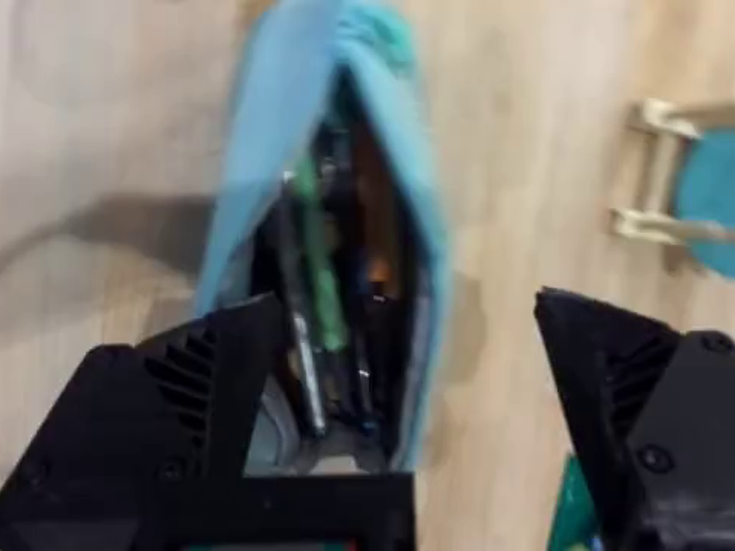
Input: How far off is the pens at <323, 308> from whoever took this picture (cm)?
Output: 26.6 centimeters
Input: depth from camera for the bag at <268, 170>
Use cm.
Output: 19.4 centimeters
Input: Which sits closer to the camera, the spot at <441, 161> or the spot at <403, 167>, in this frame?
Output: the spot at <403, 167>
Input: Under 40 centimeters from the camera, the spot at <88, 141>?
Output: yes
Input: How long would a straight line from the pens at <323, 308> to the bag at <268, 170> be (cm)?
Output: 8.9 centimeters
